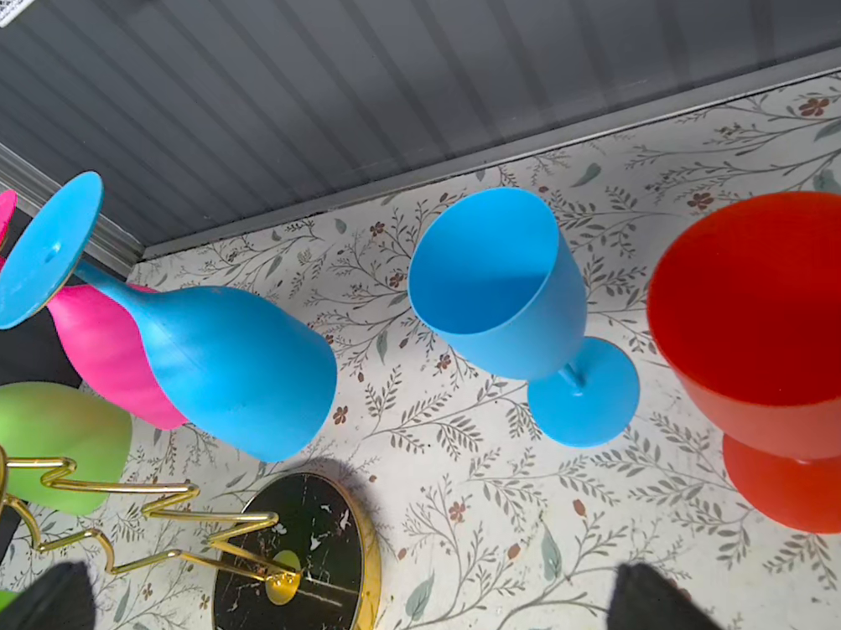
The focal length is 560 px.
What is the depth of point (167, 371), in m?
0.286
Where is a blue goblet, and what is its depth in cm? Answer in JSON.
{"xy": [495, 277], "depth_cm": 34.4}
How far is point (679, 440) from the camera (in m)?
0.344
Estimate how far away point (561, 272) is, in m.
0.264
